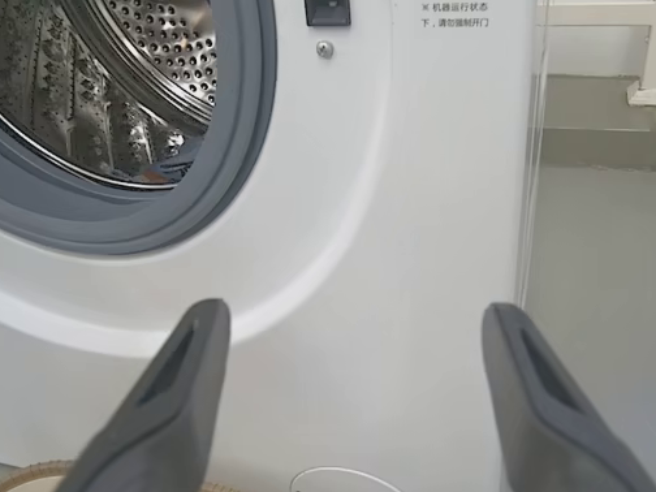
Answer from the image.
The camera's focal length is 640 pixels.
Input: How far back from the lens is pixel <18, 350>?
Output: approximately 51.0 centimetres
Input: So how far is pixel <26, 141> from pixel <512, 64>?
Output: approximately 38.9 centimetres
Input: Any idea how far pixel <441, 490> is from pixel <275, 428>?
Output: approximately 12.2 centimetres
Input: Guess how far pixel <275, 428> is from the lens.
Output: approximately 46.5 centimetres
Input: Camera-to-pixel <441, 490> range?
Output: approximately 44.5 centimetres
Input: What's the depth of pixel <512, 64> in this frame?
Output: approximately 26.7 centimetres
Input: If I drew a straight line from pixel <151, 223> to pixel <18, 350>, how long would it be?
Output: approximately 19.1 centimetres
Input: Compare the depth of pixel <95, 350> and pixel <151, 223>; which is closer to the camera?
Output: pixel <151, 223>
